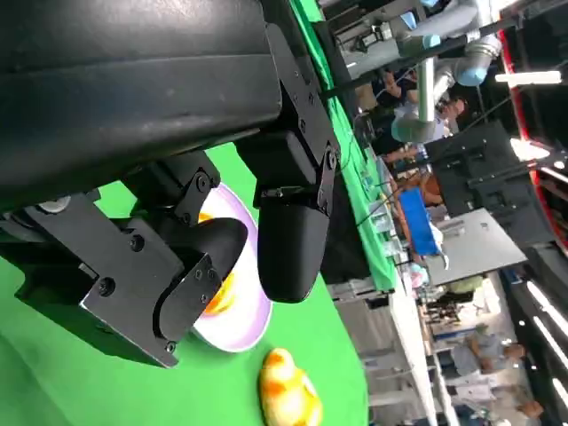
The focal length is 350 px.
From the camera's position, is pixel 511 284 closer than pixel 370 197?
No

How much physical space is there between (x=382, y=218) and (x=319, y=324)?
56.1 centimetres

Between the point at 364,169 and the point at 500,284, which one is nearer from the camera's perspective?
the point at 364,169

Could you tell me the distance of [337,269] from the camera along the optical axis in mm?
1117

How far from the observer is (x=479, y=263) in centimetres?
142.9

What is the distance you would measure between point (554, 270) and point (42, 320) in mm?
4826

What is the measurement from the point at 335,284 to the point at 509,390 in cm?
385.9

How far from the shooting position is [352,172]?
1.080 meters

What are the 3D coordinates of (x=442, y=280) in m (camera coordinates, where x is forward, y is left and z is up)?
(1.412, -0.623, -0.267)

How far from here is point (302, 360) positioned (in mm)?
527

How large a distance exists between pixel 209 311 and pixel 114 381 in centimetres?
10.8

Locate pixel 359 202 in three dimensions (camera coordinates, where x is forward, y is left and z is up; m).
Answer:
(1.065, -0.216, 0.035)

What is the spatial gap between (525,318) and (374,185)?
401.9 cm

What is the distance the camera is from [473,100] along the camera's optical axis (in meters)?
4.805

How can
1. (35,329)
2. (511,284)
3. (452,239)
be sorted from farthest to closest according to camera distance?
1. (511,284)
2. (452,239)
3. (35,329)

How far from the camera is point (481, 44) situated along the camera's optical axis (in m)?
1.619

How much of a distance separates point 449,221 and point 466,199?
0.746 m

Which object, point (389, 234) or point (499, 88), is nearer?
point (389, 234)

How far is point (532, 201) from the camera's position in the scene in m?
2.058

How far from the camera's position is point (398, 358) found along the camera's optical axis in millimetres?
1261

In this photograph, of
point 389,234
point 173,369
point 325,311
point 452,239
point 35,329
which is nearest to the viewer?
point 35,329

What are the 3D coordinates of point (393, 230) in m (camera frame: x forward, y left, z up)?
(1.132, -0.339, -0.052)

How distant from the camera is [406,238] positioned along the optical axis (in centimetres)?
117.4
